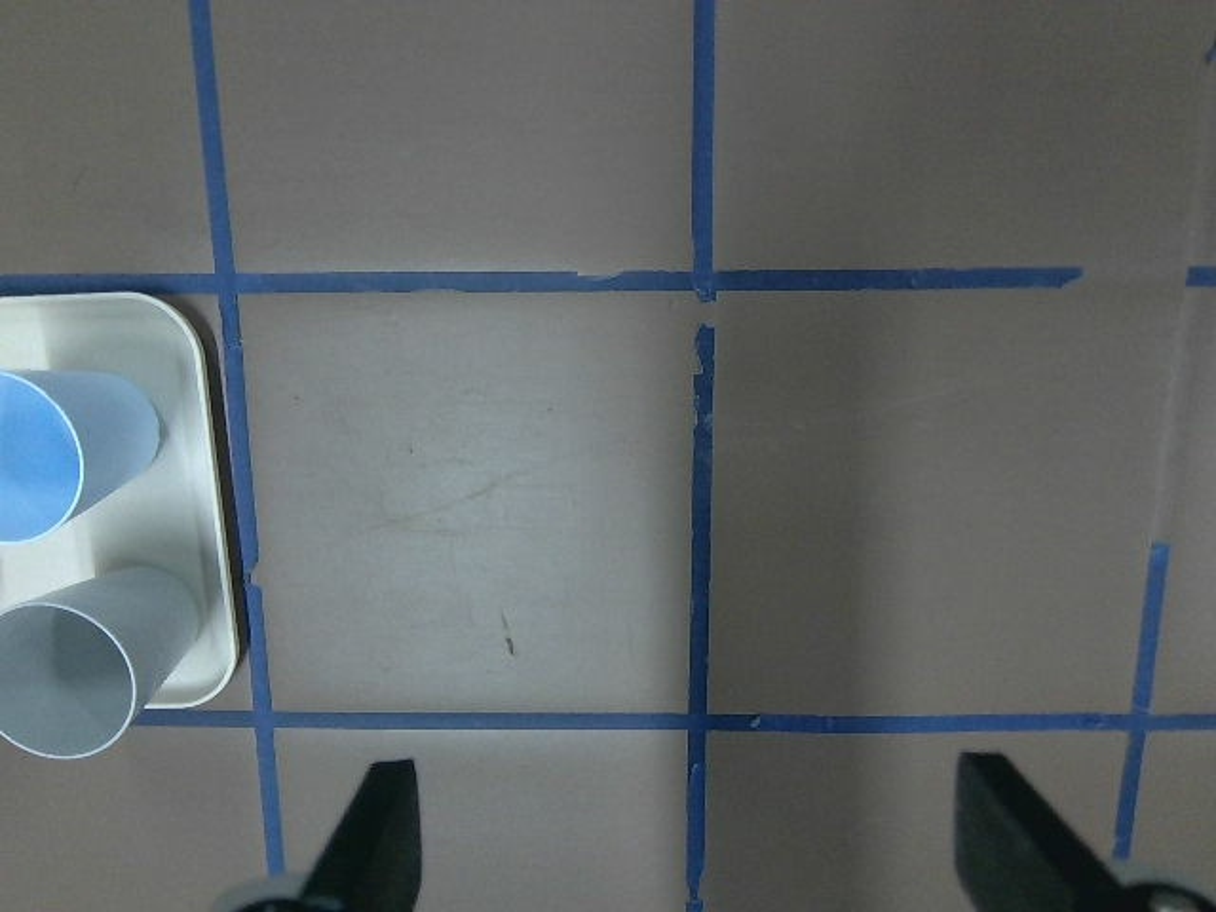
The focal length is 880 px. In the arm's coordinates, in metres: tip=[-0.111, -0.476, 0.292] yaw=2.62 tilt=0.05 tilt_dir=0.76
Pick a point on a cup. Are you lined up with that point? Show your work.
Cup: at (90, 646)
Going straight down, the gripper lands at: (649, 475)
Error right in the picture ~ -0.292 m
Error up in the picture ~ -0.080 m
Picture right, in the arm's axes = (cos(yaw), sin(yaw)) = (cos(2.62), sin(2.62)) = (-0.867, 0.498)
Picture up, in the arm's axes = (-sin(yaw), cos(yaw)) = (-0.498, -0.867)
Move = error right * picture right + error up * picture up = -0.292 * (-0.867, 0.498) + (-0.080) * (-0.498, -0.867) = (0.293, -0.076) m
Goal = tip + move = (-0.111, -0.476) + (0.293, -0.076) = (0.182, -0.552) m
Length of the move = sqrt(0.293**2 + (-0.076)**2) = 0.303 m
Lined up (within 0.02 m)? 0.303 >= 0.02, so no
